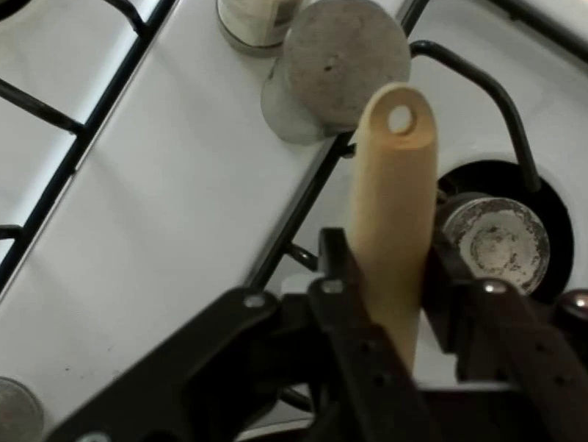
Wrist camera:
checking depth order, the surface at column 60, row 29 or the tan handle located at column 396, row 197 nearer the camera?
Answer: the tan handle located at column 396, row 197
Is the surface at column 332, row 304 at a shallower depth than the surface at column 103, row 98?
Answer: yes
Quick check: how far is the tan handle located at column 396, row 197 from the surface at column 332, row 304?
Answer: 0.038 m
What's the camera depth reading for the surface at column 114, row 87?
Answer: 0.257 m
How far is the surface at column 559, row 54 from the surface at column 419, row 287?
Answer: 0.206 m
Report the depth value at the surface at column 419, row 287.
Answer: 0.164 m
